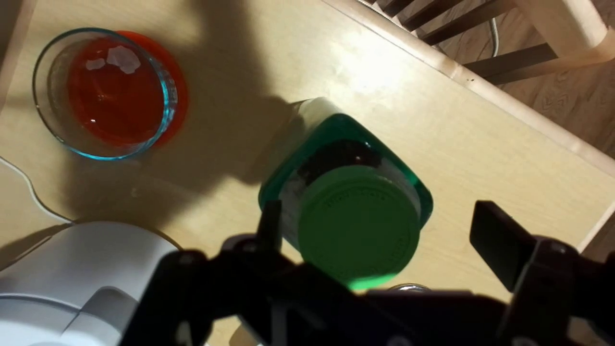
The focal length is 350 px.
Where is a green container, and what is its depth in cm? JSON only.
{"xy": [357, 202], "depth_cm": 15.4}
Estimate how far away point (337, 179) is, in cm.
15.5
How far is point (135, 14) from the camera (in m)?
0.45
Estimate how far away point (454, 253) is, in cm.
57.7
